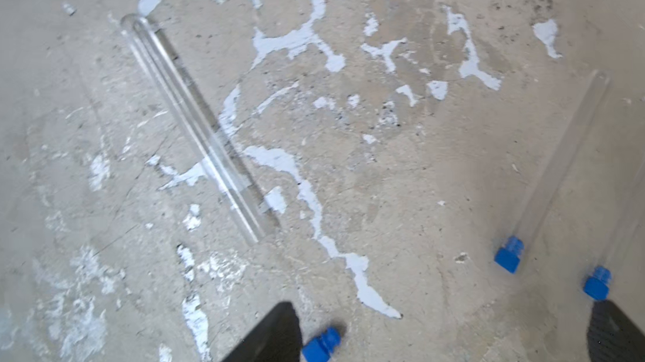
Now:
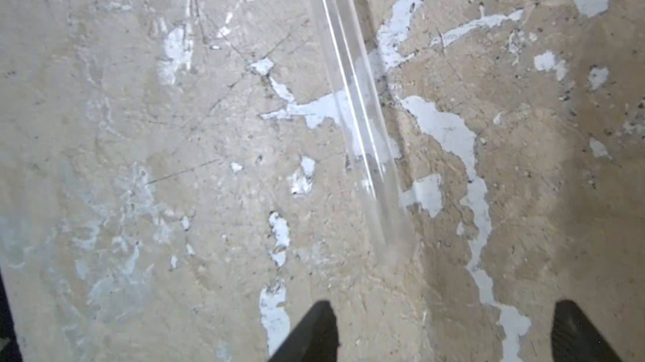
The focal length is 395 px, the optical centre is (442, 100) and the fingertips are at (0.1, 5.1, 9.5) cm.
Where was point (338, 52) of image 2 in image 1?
[196, 138]
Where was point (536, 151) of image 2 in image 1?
[333, 152]
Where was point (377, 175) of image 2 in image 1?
[239, 200]
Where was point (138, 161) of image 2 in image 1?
[84, 244]
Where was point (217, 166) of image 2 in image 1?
[136, 229]
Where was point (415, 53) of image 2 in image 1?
[243, 122]
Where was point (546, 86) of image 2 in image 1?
[326, 115]
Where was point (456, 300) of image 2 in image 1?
[314, 261]
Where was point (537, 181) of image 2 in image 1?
[339, 169]
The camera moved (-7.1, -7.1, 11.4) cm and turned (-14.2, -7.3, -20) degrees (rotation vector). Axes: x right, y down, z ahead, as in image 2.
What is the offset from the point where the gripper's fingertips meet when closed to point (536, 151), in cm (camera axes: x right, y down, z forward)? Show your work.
In image 1: (333, 152)
Lens distortion: small
Without the rotation = (333, 152) rotated by (14.2, 7.3, 20) degrees = (390, 24)
Disparity in x = 390 - 536 = -146 px
Pixels from centre = 390 - 442 = -52 px
Depth = (focal length * move right - pixels from centre * move ahead) / disparity = (395 * (-7.1) - (-52) * 11.4) / (-146) = (-2804.5 - (-592.8)) / (-146) = -2211.7 / (-146) = 15.1 cm
Right of the camera = (x - centre x) * depth / focal length = (536 - 442) * 15.1 / 395 = 3.6 cm
Down from the camera = (y - centre y) * depth / focal length = (151 - 100) * 15.1 / 395 = 1.9 cm
Offset = (right, down, depth) - fingertips = (3.6, 1.9, 15.1) - (0.1, 5.1, 9.5) = (3.5, -3.2, 5.6) cm
Is that point where the fingertips would close? no
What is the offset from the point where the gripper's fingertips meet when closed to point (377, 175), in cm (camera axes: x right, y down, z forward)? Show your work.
In image 1: (239, 200)
Lens distortion: small
Without the rotation = (239, 200) rotated by (14.2, 7.3, 20) degrees = (296, 38)
Disparity in y = 38 - 175 = -137 px
Pixels from centre = 38 - 100 = -62 px
Depth = (focal length * move down - pixels from centre * move ahead) / disparity = (395 * (-7.1) - (-62) * 11.4) / (-137) = (-2804.5 - (-706.8)) / (-137) = -2097.7 / (-137) = 15.3 cm
Right of the camera ~ -2.5 cm
Down from the camera ~ 2.7 cm
Offset = (right, down, depth) - fingertips = (-2.5, 2.7, 15.3) - (0.1, 5.1, 9.5) = (-2.6, -2.4, 5.8) cm
Is that point where the fingertips would close? no
